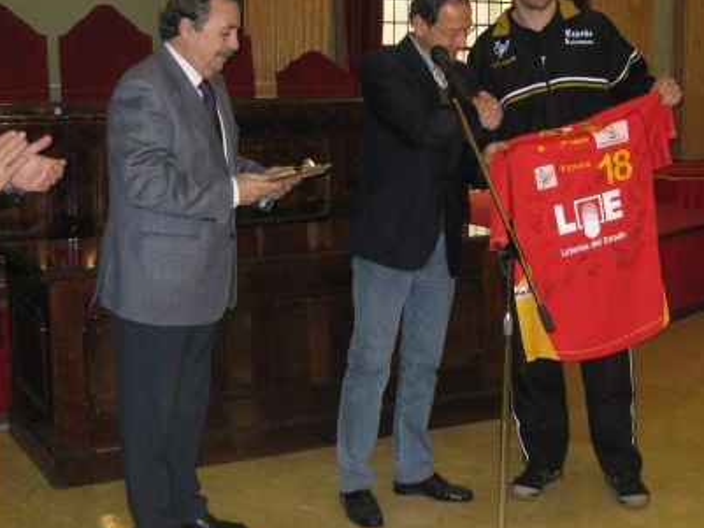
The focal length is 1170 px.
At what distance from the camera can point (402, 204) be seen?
10.8ft

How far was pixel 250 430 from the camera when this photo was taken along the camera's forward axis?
4.09 meters

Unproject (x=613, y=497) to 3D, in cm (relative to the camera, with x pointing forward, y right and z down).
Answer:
(368, 83, 74)

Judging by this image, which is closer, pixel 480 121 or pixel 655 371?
pixel 480 121

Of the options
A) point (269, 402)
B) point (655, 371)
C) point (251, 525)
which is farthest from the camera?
point (655, 371)

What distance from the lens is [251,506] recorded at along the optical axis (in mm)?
3657

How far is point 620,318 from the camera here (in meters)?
3.38

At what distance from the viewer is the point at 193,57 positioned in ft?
9.78

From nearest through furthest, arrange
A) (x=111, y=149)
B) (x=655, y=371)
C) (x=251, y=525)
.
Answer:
(x=111, y=149), (x=251, y=525), (x=655, y=371)

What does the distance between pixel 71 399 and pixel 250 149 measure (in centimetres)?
231

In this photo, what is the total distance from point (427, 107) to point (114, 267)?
3.11 ft

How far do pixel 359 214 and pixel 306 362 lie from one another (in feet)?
3.22

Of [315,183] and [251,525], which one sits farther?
[315,183]

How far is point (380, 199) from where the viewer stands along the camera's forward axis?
10.9 feet

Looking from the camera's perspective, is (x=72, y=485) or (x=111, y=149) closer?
(x=111, y=149)

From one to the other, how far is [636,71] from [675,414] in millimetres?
1625

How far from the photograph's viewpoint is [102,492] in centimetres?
378

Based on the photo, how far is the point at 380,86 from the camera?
3.20 meters

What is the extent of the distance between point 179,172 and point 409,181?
72 centimetres

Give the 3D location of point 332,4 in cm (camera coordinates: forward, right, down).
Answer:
(905, -15, -203)

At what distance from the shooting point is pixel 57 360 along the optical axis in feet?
12.4

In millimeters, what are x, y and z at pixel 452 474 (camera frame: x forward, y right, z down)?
(3925, 336, 707)

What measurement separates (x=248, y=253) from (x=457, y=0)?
138 cm
